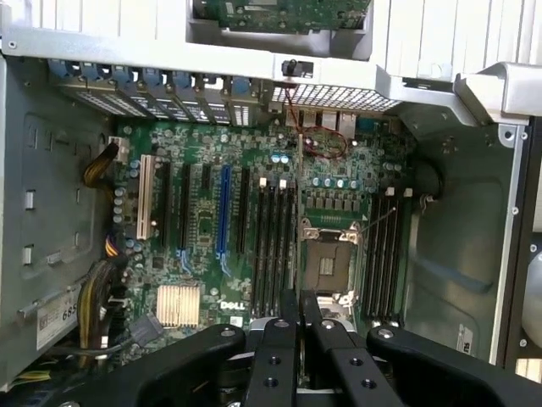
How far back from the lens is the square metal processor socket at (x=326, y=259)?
14.5in

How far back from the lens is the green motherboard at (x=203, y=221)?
14.0in

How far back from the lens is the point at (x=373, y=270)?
14.6in

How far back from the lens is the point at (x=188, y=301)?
14.1in

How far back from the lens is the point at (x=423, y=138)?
13.3in

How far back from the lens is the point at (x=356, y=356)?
3.4in

